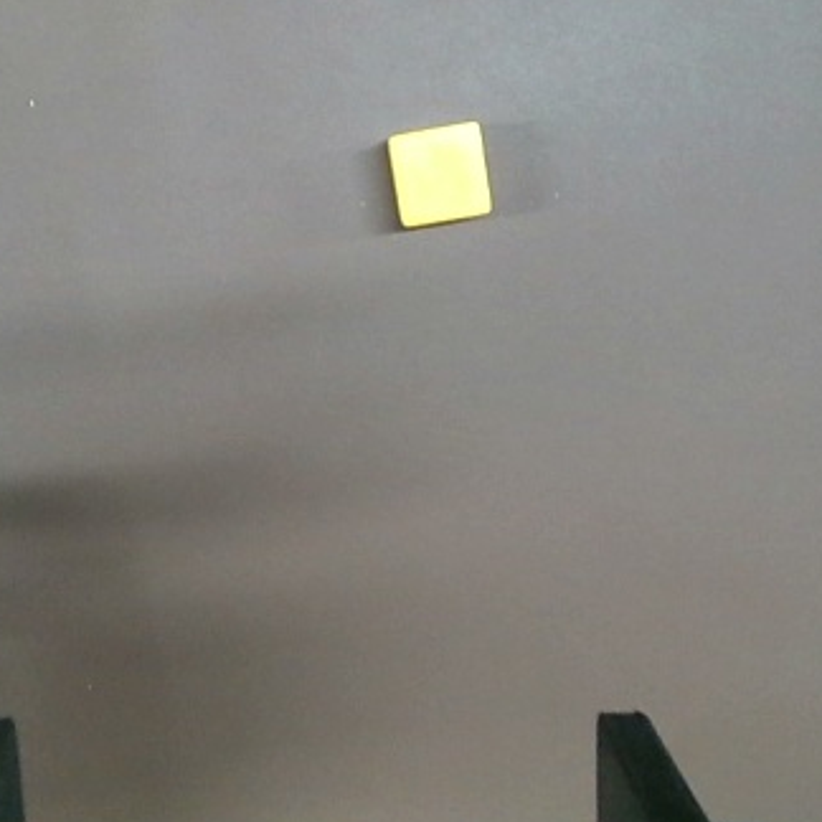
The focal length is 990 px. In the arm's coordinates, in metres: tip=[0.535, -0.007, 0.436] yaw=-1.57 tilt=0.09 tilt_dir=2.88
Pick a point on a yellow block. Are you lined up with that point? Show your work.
Yellow block: pixel (437, 166)
Spot straight below the gripper: (365, 326)
Gap right in the picture ≈ 0.041 m
Gap up in the picture ≈ 0.094 m
Picture right, in the arm's axes = (cos(yaw), sin(yaw)) = (cos(-1.57), sin(-1.57)) = (0.001, -1.000)
Picture up, in the arm's axes = (-sin(yaw), cos(yaw)) = (1.000, 0.001)
Move = gap right × picture right + gap up × picture up = 0.041 × (0.001, -1.000) + 0.094 × (1.000, 0.001) = (0.094, -0.041) m
New position = tip + move = (0.535, -0.007) + (0.094, -0.041) = (0.629, -0.048) m
Distance to move = √(0.094² + (-0.041)²) = 0.103 m
Lined up (within 0.02 m)? 0.103 ≥ 0.02, so no
